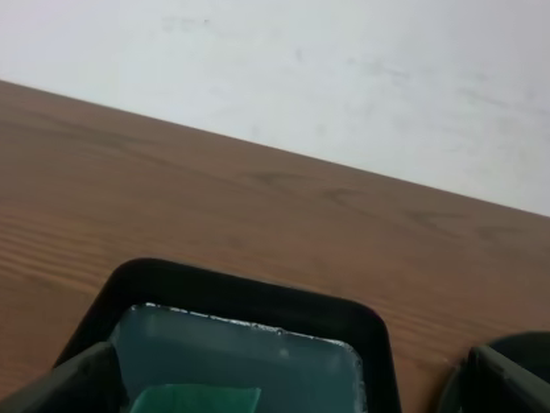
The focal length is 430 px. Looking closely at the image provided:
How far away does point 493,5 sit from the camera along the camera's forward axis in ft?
1.607

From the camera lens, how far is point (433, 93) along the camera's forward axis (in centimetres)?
54.6

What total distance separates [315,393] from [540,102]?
482 millimetres

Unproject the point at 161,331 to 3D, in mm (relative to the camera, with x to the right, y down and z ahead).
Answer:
(-77, 86, 294)

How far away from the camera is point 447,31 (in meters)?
0.508

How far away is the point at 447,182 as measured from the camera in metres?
0.607

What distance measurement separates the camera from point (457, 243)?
493 millimetres

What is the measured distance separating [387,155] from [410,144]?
3.5 cm

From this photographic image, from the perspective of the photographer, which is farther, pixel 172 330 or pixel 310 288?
pixel 310 288

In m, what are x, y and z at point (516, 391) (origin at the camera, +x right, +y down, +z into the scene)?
(0.042, 0.032, 0.072)

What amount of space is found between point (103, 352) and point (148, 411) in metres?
0.155

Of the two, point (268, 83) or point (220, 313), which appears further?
point (268, 83)

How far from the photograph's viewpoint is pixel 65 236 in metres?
0.367

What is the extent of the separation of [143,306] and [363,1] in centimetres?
41.8

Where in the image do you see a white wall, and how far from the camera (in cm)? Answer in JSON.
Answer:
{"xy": [396, 69], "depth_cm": 53.6}

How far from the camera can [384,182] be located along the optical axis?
59.2cm

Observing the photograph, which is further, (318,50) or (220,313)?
(318,50)

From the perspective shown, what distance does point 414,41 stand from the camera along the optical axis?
51.8 cm
